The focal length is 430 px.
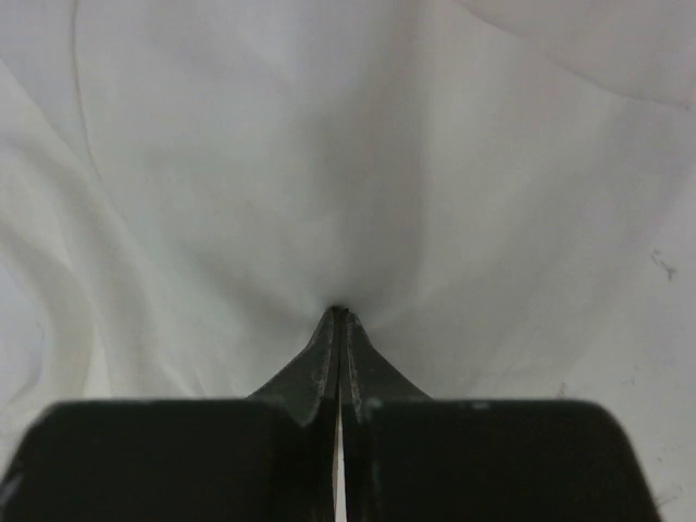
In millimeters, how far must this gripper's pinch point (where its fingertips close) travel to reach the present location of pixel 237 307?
39

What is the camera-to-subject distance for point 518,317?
5.97 inches

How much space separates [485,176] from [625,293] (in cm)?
6.4

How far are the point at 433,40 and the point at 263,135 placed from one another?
0.204 feet

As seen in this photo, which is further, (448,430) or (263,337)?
(263,337)

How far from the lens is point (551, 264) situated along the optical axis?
14.7cm

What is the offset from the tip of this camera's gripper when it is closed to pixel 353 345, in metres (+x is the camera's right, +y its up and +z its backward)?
(0.004, -0.001, 0.039)

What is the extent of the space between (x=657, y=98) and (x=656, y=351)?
87 millimetres

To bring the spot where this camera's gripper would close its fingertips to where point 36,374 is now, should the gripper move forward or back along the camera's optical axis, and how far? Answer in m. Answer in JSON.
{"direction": "forward", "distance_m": 0.020}

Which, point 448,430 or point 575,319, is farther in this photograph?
point 575,319

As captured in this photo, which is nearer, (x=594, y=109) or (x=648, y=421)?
(x=594, y=109)

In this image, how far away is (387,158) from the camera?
0.466 ft

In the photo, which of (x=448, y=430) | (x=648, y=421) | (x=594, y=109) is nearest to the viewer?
(x=448, y=430)

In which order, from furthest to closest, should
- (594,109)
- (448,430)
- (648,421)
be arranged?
(648,421)
(594,109)
(448,430)

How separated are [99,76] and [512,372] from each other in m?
0.179

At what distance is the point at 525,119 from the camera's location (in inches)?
5.38

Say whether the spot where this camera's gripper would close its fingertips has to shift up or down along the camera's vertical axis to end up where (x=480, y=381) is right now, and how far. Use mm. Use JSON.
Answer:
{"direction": "down", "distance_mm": 24}

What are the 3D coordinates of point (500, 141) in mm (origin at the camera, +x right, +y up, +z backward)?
(51, 39, -139)

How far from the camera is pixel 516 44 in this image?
0.132 meters

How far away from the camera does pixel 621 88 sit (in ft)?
0.435

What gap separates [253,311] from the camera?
0.157 metres

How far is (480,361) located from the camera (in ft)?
0.513

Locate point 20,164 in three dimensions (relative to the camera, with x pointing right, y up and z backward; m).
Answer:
(-0.117, 0.035, -0.150)

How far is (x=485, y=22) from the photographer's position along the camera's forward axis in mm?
131

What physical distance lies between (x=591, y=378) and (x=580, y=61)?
10.9cm

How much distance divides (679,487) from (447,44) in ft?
0.606

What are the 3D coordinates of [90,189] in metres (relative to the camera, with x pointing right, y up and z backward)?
(-0.092, 0.026, -0.152)
